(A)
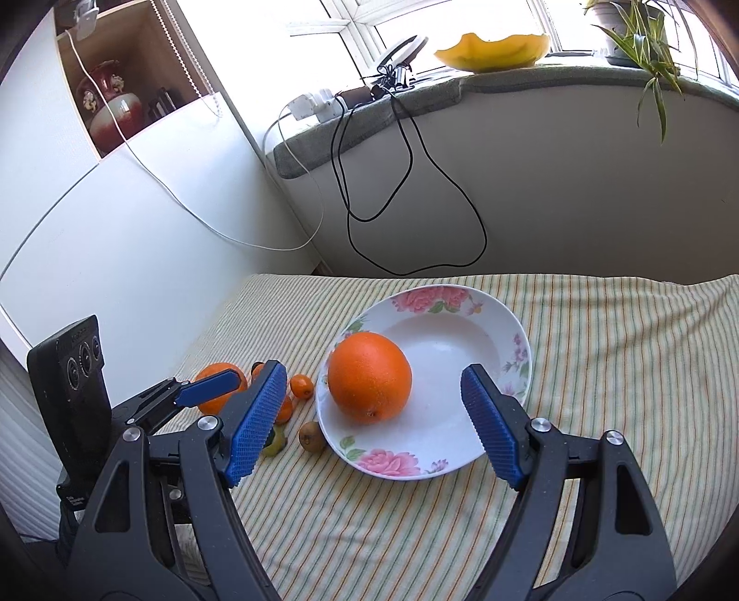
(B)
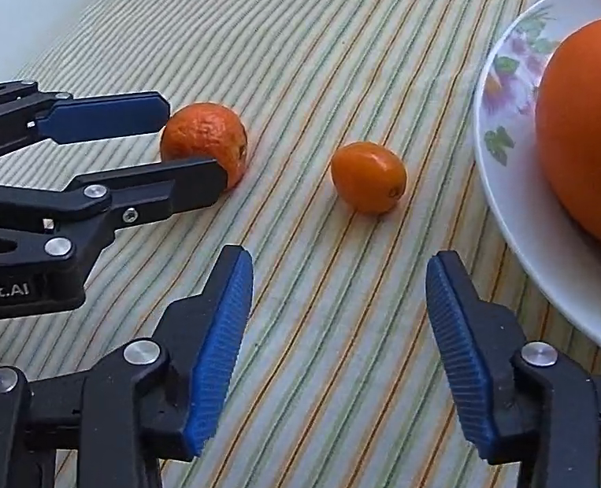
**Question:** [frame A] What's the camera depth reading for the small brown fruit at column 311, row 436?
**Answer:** 0.216m

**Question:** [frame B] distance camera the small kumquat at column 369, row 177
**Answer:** 0.165m

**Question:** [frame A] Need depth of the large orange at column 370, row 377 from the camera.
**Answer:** 0.187m

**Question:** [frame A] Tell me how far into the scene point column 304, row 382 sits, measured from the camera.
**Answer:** 0.271m

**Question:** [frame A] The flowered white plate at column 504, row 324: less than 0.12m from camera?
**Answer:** Nope

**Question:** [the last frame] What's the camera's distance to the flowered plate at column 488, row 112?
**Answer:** 0.143m

